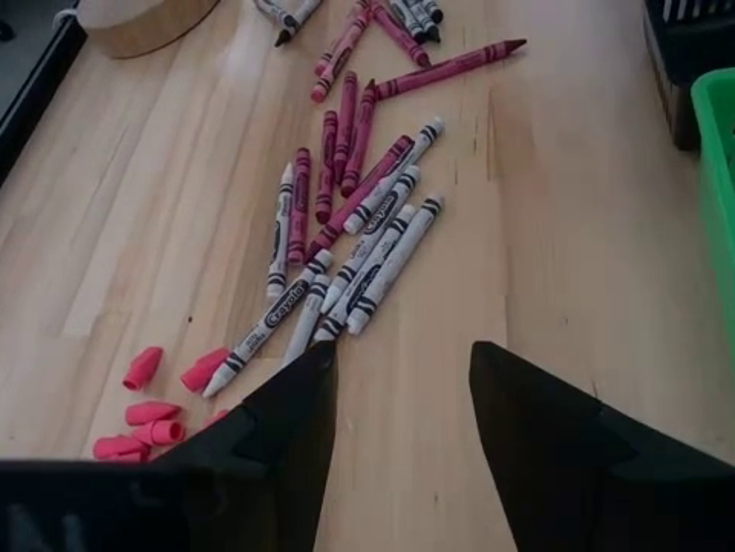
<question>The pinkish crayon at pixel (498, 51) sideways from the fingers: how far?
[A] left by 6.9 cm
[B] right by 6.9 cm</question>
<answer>[B]</answer>
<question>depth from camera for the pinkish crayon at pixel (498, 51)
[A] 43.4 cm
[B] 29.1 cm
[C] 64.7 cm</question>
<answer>[B]</answer>
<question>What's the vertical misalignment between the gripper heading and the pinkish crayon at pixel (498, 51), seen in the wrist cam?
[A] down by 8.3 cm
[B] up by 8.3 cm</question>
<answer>[B]</answer>
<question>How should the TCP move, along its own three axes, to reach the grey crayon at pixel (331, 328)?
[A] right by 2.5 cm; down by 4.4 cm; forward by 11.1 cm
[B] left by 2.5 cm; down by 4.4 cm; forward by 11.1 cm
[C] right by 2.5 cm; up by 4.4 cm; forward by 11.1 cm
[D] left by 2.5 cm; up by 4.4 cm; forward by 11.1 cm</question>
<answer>[B]</answer>
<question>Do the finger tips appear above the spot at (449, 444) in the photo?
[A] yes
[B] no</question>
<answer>[A]</answer>
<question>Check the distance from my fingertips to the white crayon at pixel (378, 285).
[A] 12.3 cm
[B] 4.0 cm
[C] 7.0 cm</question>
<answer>[A]</answer>
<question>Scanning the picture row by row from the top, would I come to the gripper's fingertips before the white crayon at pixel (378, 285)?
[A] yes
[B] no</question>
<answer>[B]</answer>
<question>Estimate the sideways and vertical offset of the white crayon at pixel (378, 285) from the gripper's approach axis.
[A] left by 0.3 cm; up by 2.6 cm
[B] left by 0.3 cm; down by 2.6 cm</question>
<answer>[B]</answer>
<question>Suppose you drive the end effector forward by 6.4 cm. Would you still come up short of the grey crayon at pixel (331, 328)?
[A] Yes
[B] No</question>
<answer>[A]</answer>
